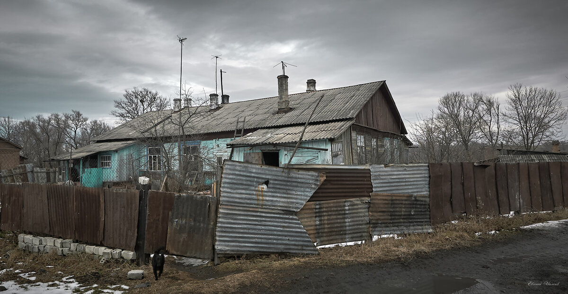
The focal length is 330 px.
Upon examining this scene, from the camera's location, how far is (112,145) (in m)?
21.8

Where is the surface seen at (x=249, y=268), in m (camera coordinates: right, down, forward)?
(-0.54, 1.91, 5.17)

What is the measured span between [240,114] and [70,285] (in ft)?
53.5

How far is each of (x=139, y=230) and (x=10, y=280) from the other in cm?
192

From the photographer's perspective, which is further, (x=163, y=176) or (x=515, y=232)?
(x=163, y=176)

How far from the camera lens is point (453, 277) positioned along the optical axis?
4.78m

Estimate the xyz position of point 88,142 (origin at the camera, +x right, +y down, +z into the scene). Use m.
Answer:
(-25.64, -0.62, 42.97)

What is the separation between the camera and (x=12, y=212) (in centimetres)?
768

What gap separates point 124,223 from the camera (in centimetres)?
579

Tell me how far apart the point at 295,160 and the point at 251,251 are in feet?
31.8

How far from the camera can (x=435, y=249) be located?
240 inches

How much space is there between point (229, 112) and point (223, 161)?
16.5 m

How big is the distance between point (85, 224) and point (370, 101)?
47.0 feet

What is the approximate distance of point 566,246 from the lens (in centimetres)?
632

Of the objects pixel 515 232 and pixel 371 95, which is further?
pixel 371 95

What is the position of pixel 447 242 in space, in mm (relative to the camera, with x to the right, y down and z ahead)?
(3197, 1875, 6430)

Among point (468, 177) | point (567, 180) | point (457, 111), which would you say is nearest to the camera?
point (468, 177)

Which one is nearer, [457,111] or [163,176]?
[163,176]

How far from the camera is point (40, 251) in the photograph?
21.7 feet

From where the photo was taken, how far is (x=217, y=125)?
19688mm

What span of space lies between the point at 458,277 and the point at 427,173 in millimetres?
2967

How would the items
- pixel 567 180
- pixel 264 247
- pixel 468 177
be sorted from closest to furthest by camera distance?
pixel 264 247
pixel 468 177
pixel 567 180

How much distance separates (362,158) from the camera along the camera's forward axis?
15.6 m
